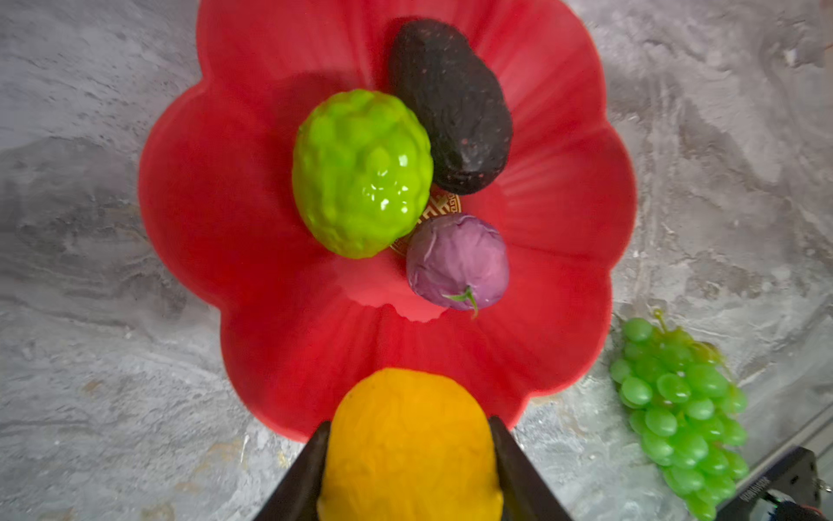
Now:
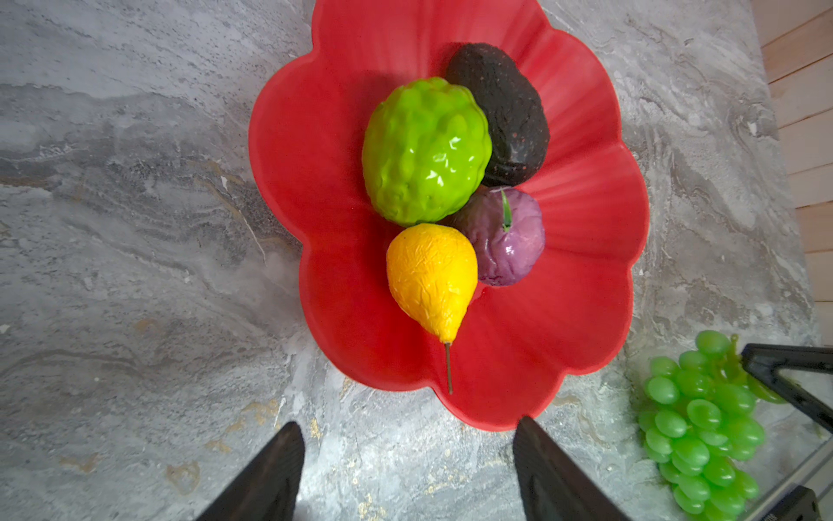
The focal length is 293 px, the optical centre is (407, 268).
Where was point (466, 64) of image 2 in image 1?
[406, 52]
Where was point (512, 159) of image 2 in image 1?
[464, 168]
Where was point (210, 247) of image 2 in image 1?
[147, 298]
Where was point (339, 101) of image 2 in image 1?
[257, 124]
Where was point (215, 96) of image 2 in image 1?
[123, 128]
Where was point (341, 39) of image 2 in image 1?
[243, 49]
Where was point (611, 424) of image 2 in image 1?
[594, 415]
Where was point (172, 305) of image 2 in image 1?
[118, 362]
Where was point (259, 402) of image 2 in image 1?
[223, 442]
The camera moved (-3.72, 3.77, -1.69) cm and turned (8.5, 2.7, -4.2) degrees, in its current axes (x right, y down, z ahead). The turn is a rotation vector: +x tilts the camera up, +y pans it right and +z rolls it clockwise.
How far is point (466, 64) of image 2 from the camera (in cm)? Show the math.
Same point in image 1: (406, 52)
Lens distortion: small, but non-square pixels can throw off triangulation
Depth by eye ≈ 18.0 cm
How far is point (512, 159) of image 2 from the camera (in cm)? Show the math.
Same point in image 1: (464, 168)
Lens distortion: small
Corrected for the turn = (464, 168) rotated by (-8.5, -2.7, 4.2) degrees = (453, 219)
Disparity in y = 219 − 159 = 60 px
Pixels from centre = 219 − 268 = -49 px
Depth = (focal length × move down − pixels from centre × move ahead) ÷ disparity = (293 × 3.77 − (-49) × (-1.69)) ÷ 60 = (1104.61 − 82.81) ÷ 60 = 1021.8 ÷ 60 = 17.0 cm
